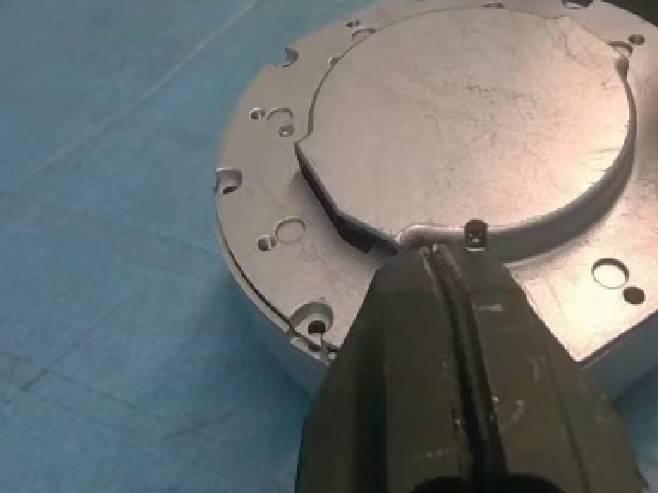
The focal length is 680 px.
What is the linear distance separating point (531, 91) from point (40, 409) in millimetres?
113

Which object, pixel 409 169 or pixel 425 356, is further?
pixel 409 169

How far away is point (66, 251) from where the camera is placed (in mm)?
168

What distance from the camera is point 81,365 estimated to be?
0.476ft

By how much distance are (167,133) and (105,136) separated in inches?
0.74

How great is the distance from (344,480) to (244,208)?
66 millimetres

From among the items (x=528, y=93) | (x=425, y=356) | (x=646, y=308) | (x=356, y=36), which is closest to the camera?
(x=425, y=356)

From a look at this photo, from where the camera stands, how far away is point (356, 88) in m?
0.13

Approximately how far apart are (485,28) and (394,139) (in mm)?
35

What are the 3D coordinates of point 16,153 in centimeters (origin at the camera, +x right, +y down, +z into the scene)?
(-9.0, -2.7, 19.7)

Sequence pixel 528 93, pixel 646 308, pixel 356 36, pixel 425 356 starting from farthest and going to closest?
1. pixel 356 36
2. pixel 528 93
3. pixel 646 308
4. pixel 425 356

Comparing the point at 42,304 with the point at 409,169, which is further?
the point at 42,304

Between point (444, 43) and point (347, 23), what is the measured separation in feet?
0.09

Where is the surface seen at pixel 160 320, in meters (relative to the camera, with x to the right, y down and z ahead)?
(-0.036, 0.016, 0.150)

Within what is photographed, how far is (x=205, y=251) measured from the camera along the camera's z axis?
0.16 m

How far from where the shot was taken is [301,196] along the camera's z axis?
11.9cm

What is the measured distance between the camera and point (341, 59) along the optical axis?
13.3 cm

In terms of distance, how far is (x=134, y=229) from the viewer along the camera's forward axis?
0.17 m

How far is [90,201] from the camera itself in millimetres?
179

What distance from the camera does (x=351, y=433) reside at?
6.6cm

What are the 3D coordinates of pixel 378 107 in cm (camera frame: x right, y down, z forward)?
(0.9, -2.5, 12.3)

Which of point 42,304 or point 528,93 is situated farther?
point 42,304

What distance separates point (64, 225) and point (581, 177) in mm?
127
